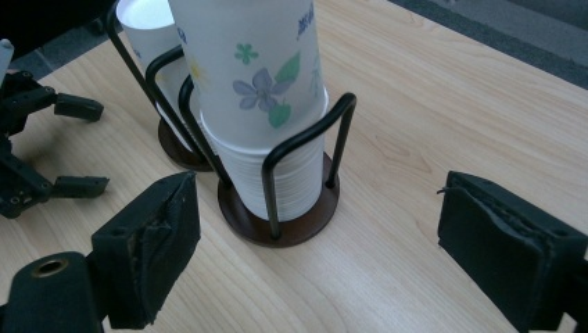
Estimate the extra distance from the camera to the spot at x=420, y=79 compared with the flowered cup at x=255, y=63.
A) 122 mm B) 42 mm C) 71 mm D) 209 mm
D
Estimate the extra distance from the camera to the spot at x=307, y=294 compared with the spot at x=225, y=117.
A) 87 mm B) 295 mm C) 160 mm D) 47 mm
A
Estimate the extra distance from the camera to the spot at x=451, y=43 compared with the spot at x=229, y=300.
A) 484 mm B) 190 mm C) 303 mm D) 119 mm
D
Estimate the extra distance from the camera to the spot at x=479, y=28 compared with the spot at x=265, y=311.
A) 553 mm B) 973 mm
B
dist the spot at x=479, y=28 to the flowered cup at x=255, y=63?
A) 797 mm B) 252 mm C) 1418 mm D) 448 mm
C
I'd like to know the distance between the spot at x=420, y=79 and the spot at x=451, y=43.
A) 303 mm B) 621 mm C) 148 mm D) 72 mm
D
